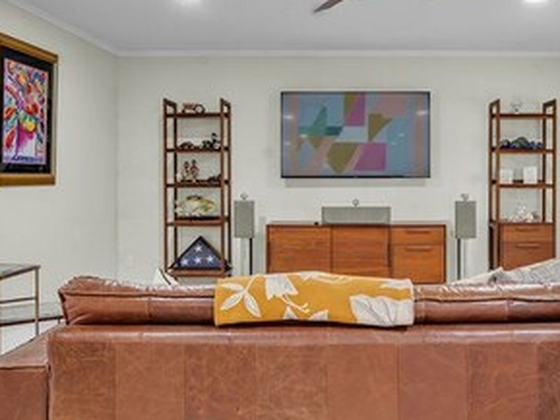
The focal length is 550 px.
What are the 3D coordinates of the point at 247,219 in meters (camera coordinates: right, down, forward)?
(-0.26, 0.07, 5.11)

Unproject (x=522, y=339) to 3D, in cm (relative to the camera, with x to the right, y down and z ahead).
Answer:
(81, 43, 174)

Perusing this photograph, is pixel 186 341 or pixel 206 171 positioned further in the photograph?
pixel 206 171

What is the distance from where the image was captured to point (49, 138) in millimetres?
4330

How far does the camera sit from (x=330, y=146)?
17.2ft

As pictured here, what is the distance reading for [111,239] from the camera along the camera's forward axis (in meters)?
5.53

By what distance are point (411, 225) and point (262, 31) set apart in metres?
2.16

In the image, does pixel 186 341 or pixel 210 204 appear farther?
pixel 210 204

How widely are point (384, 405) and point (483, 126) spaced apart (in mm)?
3941

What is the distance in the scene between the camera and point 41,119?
423 centimetres

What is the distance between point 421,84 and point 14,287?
3.76 m

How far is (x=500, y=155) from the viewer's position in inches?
197

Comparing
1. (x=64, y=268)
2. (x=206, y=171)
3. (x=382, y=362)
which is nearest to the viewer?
(x=382, y=362)

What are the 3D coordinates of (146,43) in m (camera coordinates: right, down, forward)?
(-1.19, -1.55, 5.19)

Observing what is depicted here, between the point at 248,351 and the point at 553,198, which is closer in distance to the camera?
the point at 248,351

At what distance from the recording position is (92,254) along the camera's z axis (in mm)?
5115

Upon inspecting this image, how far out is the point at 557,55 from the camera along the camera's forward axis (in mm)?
4902

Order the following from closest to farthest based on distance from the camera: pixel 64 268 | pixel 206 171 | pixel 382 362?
pixel 382 362, pixel 64 268, pixel 206 171

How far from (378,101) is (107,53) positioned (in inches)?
101

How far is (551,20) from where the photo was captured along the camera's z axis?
3.86 m

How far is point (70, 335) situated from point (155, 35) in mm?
3533

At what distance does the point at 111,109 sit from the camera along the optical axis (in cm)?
541

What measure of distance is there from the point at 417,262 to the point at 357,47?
2077 mm
